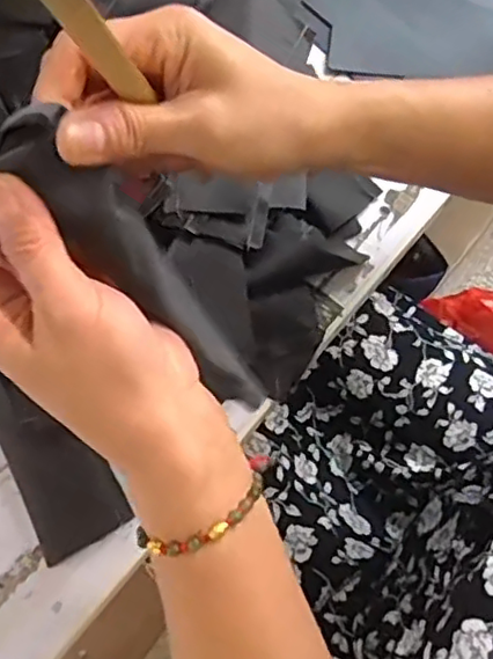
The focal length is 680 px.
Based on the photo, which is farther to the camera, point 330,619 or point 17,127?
point 330,619

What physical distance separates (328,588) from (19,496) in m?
0.245

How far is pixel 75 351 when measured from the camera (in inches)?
10.30

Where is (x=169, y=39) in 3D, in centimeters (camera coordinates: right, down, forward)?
(-3.0, -11.4, 26.0)

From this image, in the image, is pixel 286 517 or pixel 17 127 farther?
pixel 286 517

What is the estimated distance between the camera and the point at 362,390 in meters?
0.588

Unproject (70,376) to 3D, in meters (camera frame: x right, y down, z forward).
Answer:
(-0.065, 0.016, 0.264)

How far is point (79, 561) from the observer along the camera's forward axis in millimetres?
402

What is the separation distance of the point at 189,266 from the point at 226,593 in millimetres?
188

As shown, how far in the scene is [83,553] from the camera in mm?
403

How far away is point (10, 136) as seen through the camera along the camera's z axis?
0.253 m

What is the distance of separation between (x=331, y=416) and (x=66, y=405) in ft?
1.210

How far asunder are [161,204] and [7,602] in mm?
238

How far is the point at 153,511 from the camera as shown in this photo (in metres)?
0.292

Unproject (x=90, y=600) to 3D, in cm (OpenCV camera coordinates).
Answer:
(-8.4, 14.6, 39.8)

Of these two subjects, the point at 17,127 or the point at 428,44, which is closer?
the point at 17,127

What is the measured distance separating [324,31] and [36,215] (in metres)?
0.357

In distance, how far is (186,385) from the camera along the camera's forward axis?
29.5cm

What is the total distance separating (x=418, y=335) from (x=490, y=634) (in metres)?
0.332

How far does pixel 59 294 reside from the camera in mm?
260

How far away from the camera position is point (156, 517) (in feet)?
0.961
